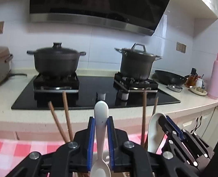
Comparing how far pixel (136, 18) and pixel (119, 144) are from the camera, the farther is pixel (136, 18).
The camera's distance to pixel (177, 24) comes out to 1078 mm.
In camera coordinates, pixel (88, 168) has a depth of 62 mm.
The camera's distance to pixel (52, 30) comes out to 750 mm.
The camera is separated from pixel (149, 86) by 720 mm.
The distance between the lens and pixel (49, 22) is 721 mm.
